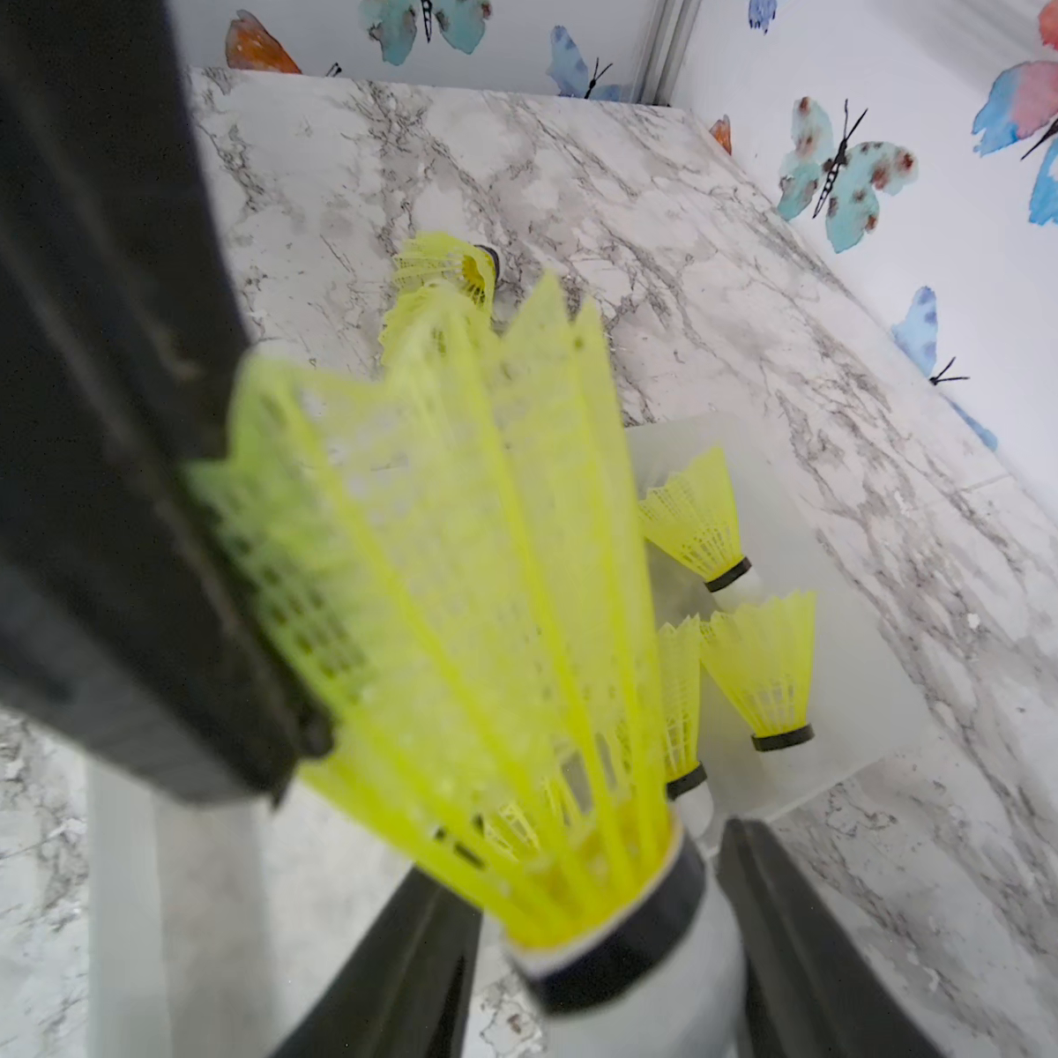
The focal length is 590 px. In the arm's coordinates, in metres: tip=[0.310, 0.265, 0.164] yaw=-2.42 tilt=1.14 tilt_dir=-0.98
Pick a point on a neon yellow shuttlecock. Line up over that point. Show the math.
Neon yellow shuttlecock: at (755, 641)
Spot straight below the gripper: (471, 944)
Error right in the image ≈ 0.101 m
Error up in the image ≈ 0.101 m
Image right, in the arm's axes = (cos(yaw), sin(yaw)) = (cos(-2.42), sin(-2.42)) = (-0.751, -0.661)
Image up, in the arm's axes = (-sin(yaw), cos(yaw)) = (0.661, -0.751)
Move = error right * image right + error up * image up = 0.101 * (-0.751, -0.661) + 0.101 * (0.661, -0.751) = (-0.009, -0.143) m
Target = tip + move = (0.310, 0.265) + (-0.009, -0.143) = (0.301, 0.122) m
Length of the move = sqrt((-0.009)^2 + (-0.143)^2) = 0.143 m
Lined up before the move (within 0.02 m)? 0.143 >= 0.02, so no
